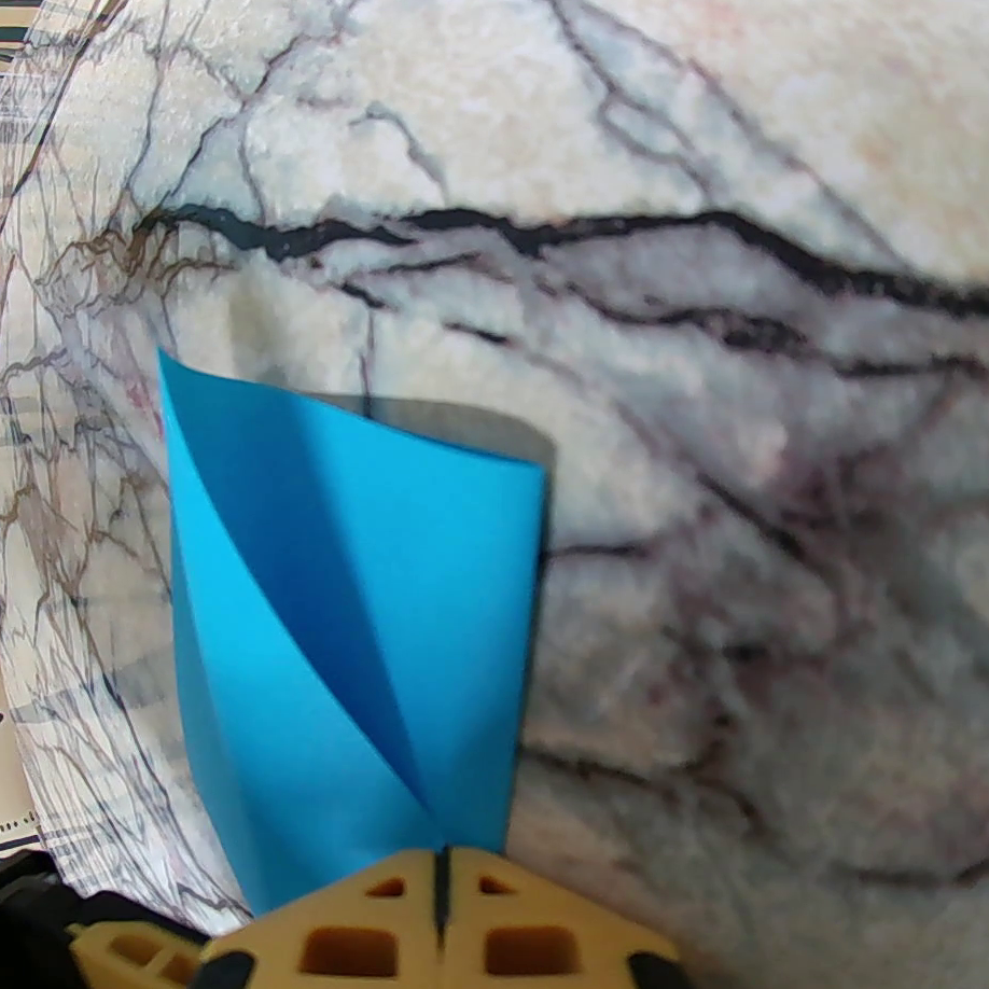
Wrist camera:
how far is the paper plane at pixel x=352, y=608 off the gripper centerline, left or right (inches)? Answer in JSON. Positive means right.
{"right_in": -0.6}
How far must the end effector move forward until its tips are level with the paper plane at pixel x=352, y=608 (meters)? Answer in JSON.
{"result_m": 0.019}
